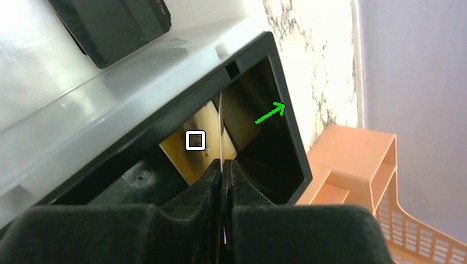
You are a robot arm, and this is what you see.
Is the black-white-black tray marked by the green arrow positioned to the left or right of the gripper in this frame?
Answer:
right
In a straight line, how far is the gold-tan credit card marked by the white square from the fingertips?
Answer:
about 0.037 m
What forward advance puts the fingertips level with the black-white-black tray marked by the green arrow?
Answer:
about 0.019 m
